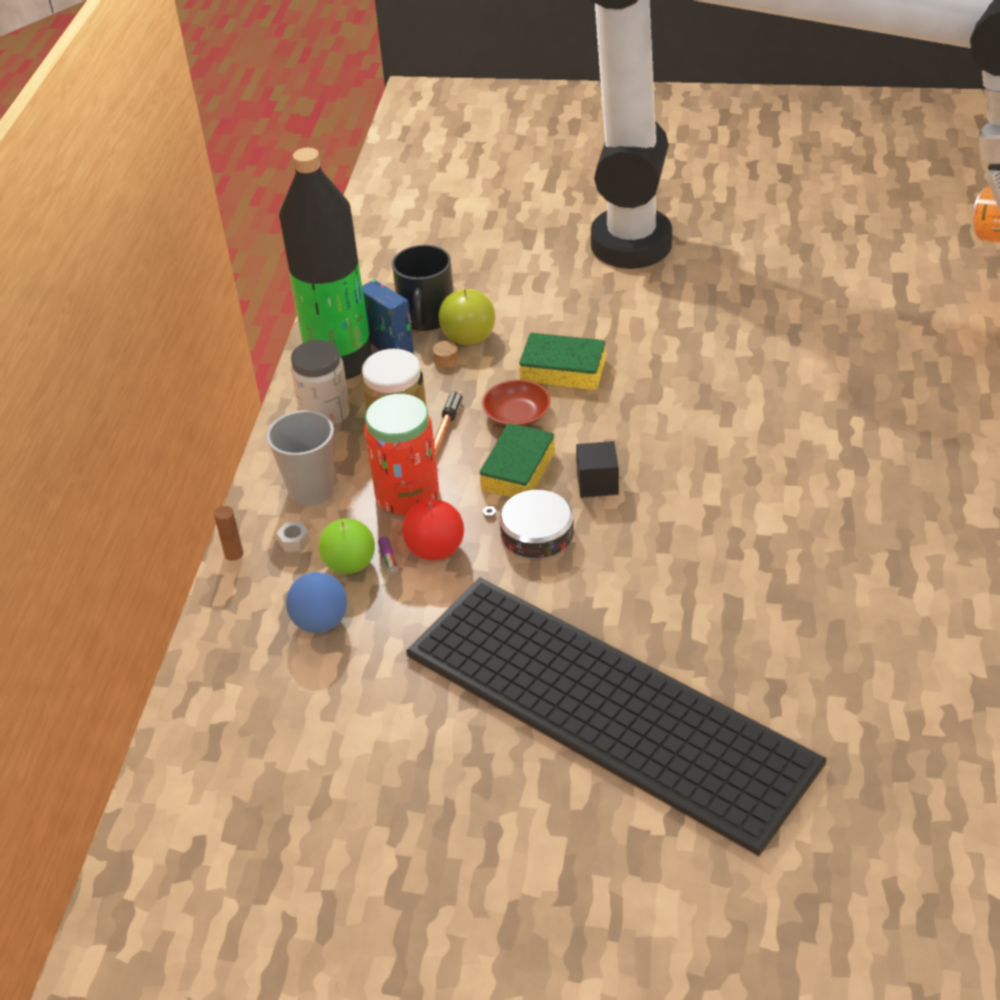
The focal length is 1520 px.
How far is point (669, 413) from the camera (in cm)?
190.4
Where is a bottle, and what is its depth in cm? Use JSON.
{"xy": [324, 263], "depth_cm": 185.8}
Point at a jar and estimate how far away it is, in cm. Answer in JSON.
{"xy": [401, 452], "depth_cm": 172.3}
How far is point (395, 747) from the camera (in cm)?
155.4
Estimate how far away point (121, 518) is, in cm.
245.0
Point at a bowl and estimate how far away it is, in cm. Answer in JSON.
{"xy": [516, 402], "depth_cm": 192.9}
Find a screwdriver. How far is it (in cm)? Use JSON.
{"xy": [448, 416], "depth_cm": 190.1}
